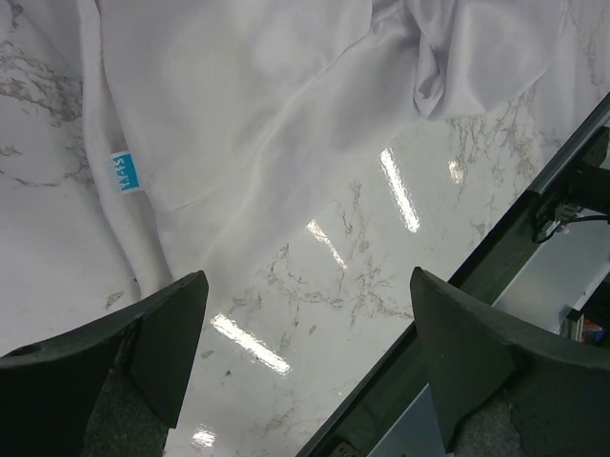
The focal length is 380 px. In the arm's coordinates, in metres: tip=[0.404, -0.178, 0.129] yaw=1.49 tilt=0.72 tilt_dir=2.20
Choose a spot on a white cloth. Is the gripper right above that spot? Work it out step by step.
White cloth: pixel (254, 104)
Spot straight below the gripper: (208, 196)
Error right in the image ≈ 0.031 m
Error up in the image ≈ 0.056 m
Image right, in the arm's axes = (cos(yaw), sin(yaw)) = (cos(1.49), sin(1.49)) = (0.081, 0.997)
Image up, in the arm's axes = (-sin(yaw), cos(yaw)) = (-0.997, 0.081)
Move = error right * image right + error up * image up = 0.031 * (0.081, 0.997) + 0.056 * (-0.997, 0.081) = (-0.053, 0.035) m
Goal = tip + move = (0.404, -0.178) + (-0.053, 0.035) = (0.351, -0.143) m
Length of the move = sqrt((-0.053)^2 + 0.035^2) = 0.064 m
Lined up (within 0.02 m)? 0.064 >= 0.02, so no
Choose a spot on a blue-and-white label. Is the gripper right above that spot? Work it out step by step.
Blue-and-white label: pixel (124, 166)
Spot straight below the gripper: (208, 196)
Error right in the image ≈ -0.044 m
Error up in the image ≈ 0.028 m
Image right, in the arm's axes = (cos(yaw), sin(yaw)) = (cos(1.49), sin(1.49)) = (0.081, 0.997)
Image up, in the arm's axes = (-sin(yaw), cos(yaw)) = (-0.997, 0.081)
Move = error right * image right + error up * image up = -0.044 * (0.081, 0.997) + 0.028 * (-0.997, 0.081) = (-0.031, -0.042) m
Goal = tip + move = (0.404, -0.178) + (-0.031, -0.042) = (0.373, -0.220) m
Length of the move = sqrt((-0.031)^2 + (-0.042)^2) = 0.052 m
Lined up (within 0.02 m)? 0.052 >= 0.02, so no
